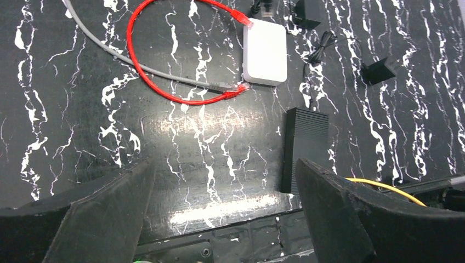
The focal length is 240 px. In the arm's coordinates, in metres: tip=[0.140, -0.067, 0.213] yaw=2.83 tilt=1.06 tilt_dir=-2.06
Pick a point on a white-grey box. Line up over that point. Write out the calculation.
White-grey box: pixel (265, 51)
Going straight down, the gripper lands at: (183, 167)
Gap right in the picture ≈ 0.123 m
Gap up in the picture ≈ 0.189 m
Picture right, in the arm's axes = (cos(yaw), sin(yaw)) = (cos(2.83), sin(2.83)) = (-0.952, 0.307)
Picture up, in the arm's axes = (-sin(yaw), cos(yaw)) = (-0.307, -0.952)
Move = gap right × picture right + gap up × picture up = 0.123 × (-0.952, 0.307) + 0.189 × (-0.307, -0.952) = (-0.175, -0.142) m
Goal = tip + move = (0.140, -0.067) + (-0.175, -0.142) = (-0.035, -0.209) m
Distance to move = √((-0.175)² + (-0.142)²) = 0.225 m
Lined up to begin with (within 0.02 m)? 0.225 ≥ 0.02, so no
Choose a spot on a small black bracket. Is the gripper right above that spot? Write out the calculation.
Small black bracket: pixel (378, 70)
Going straight down, the gripper lands at: (183, 167)
Gap right in the picture ≈ 0.360 m
Gap up in the picture ≈ 0.186 m
Picture right, in the arm's axes = (cos(yaw), sin(yaw)) = (cos(2.83), sin(2.83)) = (-0.952, 0.307)
Picture up, in the arm's axes = (-sin(yaw), cos(yaw)) = (-0.307, -0.952)
Move = gap right × picture right + gap up × picture up = 0.360 × (-0.952, 0.307) + 0.186 × (-0.307, -0.952) = (-0.400, -0.067) m
Goal = tip + move = (0.140, -0.067) + (-0.400, -0.067) = (-0.260, -0.134) m
Distance to move = √((-0.400)² + (-0.067)²) = 0.406 m
Lined up (within 0.02 m)? 0.406 ≥ 0.02, so no
